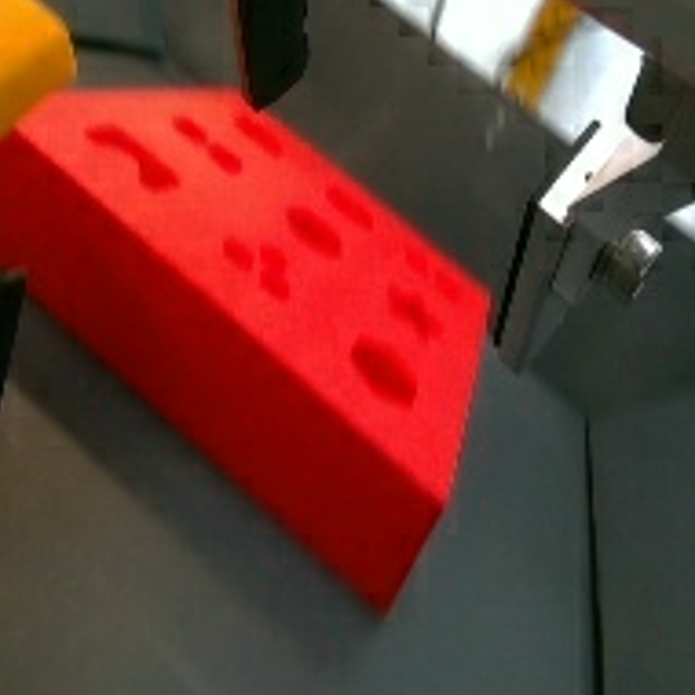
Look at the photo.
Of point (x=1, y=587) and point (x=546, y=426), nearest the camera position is point (x=1, y=587).
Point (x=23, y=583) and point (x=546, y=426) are 0.376 meters apart.
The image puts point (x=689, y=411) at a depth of 0.440 meters.
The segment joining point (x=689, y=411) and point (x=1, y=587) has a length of 0.456 meters.
